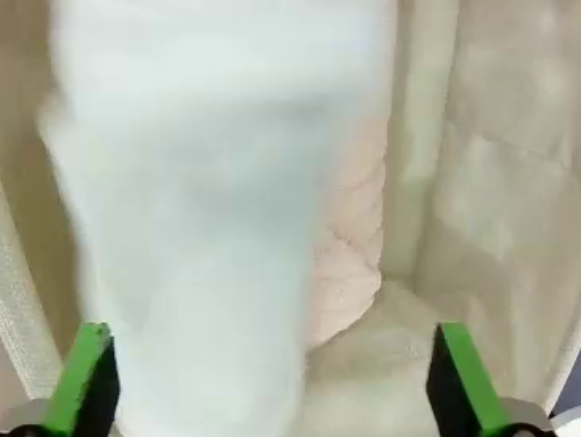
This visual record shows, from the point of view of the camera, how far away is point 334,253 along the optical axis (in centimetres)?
24.8

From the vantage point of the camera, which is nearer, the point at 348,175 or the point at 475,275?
the point at 348,175

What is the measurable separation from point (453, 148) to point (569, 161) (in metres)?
0.080

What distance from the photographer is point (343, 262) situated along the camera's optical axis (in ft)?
0.830

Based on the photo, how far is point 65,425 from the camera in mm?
102

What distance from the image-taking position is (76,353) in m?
0.126

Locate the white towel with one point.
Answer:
(205, 178)

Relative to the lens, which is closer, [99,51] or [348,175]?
[99,51]

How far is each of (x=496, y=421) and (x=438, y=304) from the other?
0.725 ft

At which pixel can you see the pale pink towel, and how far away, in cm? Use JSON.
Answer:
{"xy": [361, 196], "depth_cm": 24.1}

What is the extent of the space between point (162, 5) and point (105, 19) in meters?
0.016

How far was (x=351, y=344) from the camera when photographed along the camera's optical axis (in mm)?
295

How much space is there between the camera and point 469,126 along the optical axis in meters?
0.272

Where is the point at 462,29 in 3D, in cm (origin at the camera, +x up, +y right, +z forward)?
(8.9, 8.2, 25.7)

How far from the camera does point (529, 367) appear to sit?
248 mm

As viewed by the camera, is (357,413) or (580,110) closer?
(580,110)

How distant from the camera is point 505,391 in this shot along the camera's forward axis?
0.268 m

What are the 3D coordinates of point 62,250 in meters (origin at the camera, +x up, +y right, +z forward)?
(-0.012, -0.086, 0.207)

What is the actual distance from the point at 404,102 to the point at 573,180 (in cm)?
9.9
